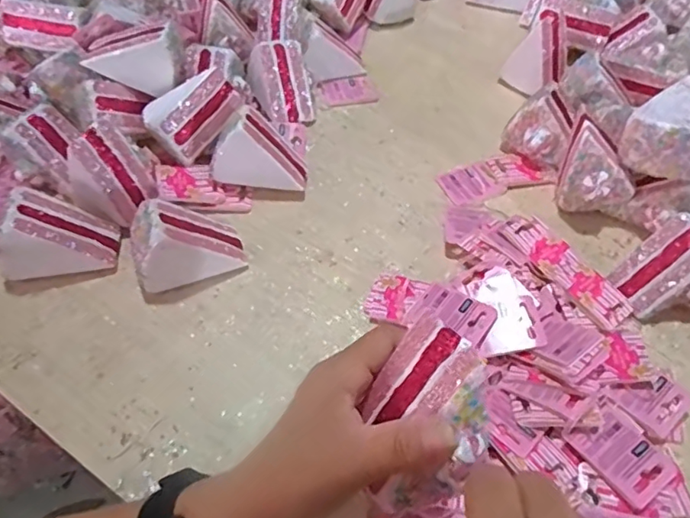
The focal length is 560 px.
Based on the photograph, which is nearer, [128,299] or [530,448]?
[530,448]

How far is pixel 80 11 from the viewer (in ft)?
2.197

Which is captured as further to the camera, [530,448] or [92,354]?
[92,354]

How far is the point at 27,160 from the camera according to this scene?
526 mm

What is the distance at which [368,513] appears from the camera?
0.379m

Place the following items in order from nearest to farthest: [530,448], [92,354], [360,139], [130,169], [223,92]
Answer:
1. [530,448]
2. [92,354]
3. [130,169]
4. [223,92]
5. [360,139]

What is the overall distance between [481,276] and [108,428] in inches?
12.37

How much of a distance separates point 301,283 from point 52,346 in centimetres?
20.7

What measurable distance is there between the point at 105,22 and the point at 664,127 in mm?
556

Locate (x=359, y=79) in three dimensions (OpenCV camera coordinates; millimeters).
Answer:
(18, -217, 678)

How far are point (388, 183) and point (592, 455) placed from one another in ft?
1.015

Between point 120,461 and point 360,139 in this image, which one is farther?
point 360,139

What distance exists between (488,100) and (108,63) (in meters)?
0.422

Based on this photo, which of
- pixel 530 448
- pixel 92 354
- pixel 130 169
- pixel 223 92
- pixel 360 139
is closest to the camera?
pixel 530 448

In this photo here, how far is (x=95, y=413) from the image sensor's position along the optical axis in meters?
0.421

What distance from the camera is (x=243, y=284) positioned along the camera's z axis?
49.5 centimetres

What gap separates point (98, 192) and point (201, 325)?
0.154m

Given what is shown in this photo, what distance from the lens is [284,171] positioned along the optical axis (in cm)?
54.8

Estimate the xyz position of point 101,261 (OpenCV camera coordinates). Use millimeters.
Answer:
(-214, 2, 499)

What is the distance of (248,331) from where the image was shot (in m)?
0.468

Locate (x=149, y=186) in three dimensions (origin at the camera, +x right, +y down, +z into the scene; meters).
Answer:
(-0.180, -0.067, 0.521)

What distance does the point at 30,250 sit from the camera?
1.549 feet

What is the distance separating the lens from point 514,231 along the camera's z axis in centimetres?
50.4
